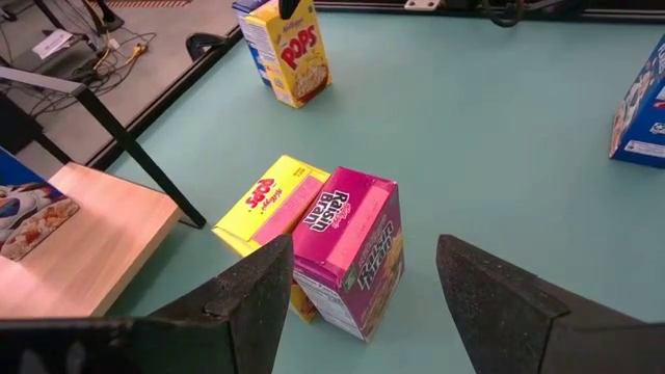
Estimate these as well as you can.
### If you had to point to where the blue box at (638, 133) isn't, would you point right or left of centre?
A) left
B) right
A

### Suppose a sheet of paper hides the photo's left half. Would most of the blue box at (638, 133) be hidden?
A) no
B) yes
A

